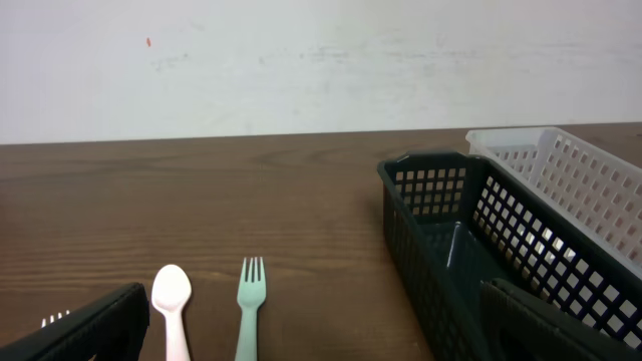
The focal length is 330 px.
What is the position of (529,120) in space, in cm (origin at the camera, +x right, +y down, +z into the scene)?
(40.9, -12.0, 64.5)

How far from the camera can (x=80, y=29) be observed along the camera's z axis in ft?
1.576

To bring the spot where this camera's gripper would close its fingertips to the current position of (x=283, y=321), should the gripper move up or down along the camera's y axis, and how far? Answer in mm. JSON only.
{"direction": "down", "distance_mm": 85}

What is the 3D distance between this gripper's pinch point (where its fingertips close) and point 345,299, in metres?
0.215

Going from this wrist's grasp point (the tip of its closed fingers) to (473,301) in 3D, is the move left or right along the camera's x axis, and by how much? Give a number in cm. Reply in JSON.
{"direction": "right", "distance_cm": 4.1}

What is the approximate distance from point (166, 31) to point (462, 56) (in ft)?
1.590

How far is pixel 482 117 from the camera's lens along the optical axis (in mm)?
630

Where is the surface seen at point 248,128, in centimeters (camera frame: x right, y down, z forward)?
(-13.7, -9.5, 59.0)

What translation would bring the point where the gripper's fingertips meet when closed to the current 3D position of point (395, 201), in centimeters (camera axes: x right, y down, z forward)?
(6.4, -1.6, 19.2)

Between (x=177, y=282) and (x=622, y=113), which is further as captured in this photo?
(x=622, y=113)

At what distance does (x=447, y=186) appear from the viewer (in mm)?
370

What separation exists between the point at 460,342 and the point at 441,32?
1.605ft

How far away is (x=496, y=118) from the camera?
0.635 metres

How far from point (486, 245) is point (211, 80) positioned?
470mm

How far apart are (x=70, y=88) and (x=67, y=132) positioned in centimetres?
8.5

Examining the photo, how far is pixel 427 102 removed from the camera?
1.966 feet

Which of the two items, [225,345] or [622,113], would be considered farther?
[622,113]

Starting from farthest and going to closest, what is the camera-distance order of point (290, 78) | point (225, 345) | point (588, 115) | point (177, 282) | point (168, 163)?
point (588, 115)
point (290, 78)
point (168, 163)
point (177, 282)
point (225, 345)

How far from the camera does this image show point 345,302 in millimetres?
293

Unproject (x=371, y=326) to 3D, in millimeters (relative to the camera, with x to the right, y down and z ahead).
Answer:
(40, 122, 273)

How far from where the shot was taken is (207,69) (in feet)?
1.727

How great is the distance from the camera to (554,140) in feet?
1.323

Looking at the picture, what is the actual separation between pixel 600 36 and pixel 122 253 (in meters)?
0.806

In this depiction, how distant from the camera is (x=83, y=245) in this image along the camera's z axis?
13.92 inches

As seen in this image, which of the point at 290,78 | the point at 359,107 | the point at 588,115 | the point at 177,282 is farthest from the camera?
the point at 588,115

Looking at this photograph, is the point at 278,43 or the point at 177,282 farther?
the point at 278,43

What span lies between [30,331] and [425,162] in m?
0.388
